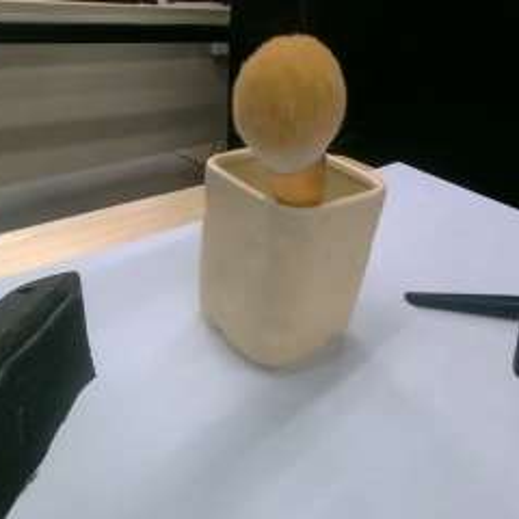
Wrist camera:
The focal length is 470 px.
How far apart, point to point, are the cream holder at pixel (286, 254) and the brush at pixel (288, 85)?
8.7 cm

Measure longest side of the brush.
6.6 cm

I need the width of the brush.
4.4 cm

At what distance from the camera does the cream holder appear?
23.1 cm

